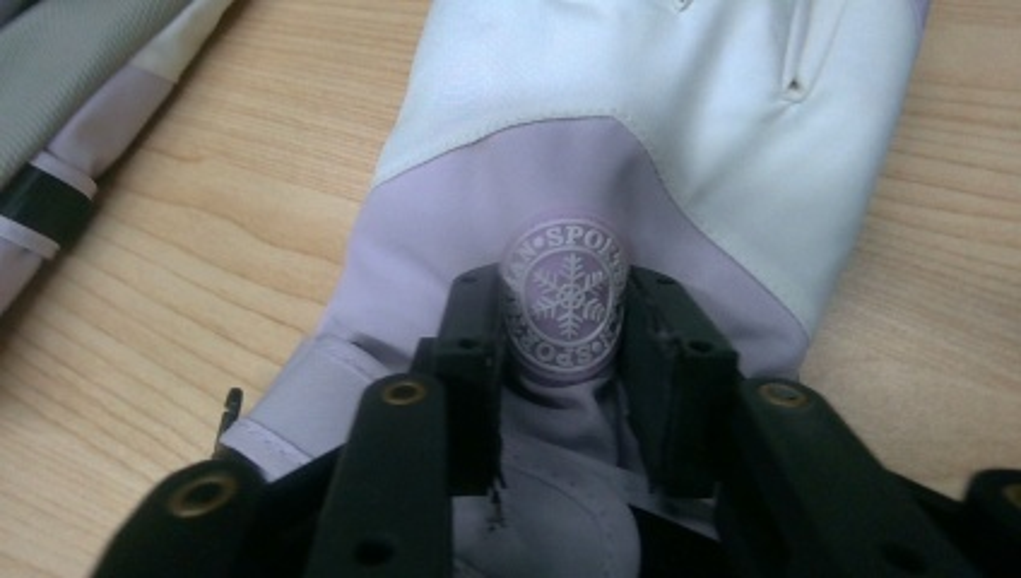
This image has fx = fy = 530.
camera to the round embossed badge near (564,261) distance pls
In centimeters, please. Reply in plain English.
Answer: The distance between the lens and the round embossed badge near (564,261) is 8.3 cm.
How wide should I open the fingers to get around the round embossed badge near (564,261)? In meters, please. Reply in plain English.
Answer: The round embossed badge near (564,261) measures 0.019 m across.
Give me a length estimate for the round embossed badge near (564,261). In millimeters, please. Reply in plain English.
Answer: At its longest, the round embossed badge near (564,261) measures roughly 27 mm.
